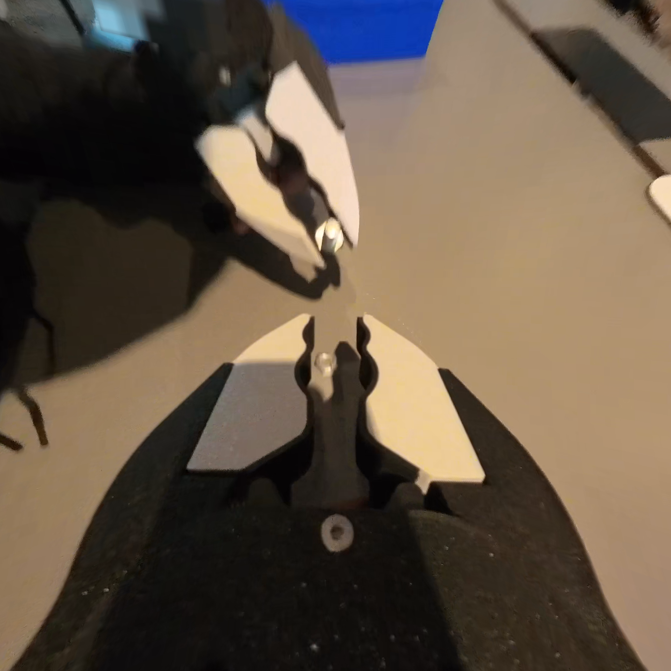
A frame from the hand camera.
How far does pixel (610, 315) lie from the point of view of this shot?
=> 218 mm
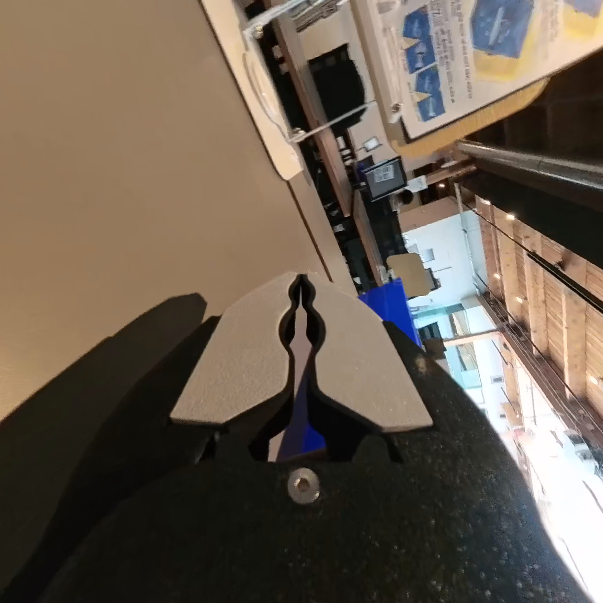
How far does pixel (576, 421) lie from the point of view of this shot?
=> 4771 mm
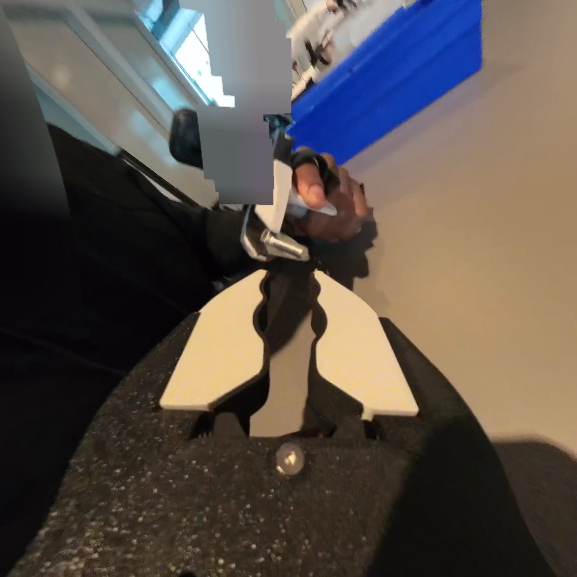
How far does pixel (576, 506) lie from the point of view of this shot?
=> 91 mm
